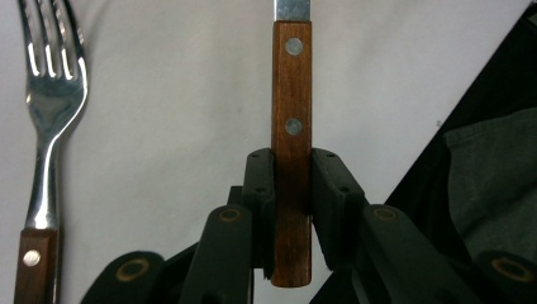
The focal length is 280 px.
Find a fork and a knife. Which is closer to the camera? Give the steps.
Fork: at (48, 127), depth ≈ 11.9 cm
Knife: at (291, 146), depth ≈ 8.6 cm
Depths: 8.6 < 11.9
Closer: knife
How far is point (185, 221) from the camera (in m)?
0.13
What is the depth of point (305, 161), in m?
0.09
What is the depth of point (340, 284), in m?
0.14
